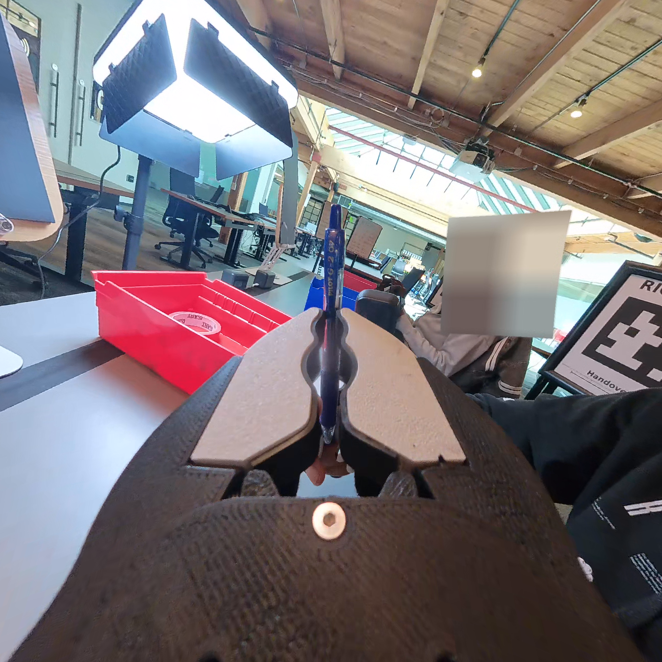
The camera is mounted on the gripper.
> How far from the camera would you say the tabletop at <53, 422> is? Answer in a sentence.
Judging by eye, the tabletop at <53, 422> is 0.3 metres from the camera.
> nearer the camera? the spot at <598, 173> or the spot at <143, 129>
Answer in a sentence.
Of the spot at <598, 173> and the spot at <143, 129>, the lower depth value goes to the spot at <143, 129>.
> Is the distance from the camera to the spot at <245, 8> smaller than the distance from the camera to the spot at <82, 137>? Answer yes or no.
Yes
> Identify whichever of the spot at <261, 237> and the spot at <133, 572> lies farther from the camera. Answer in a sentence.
Of the spot at <261, 237> and the spot at <133, 572>, the more distant from the viewpoint is the spot at <261, 237>.
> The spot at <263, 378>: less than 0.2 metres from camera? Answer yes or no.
Yes
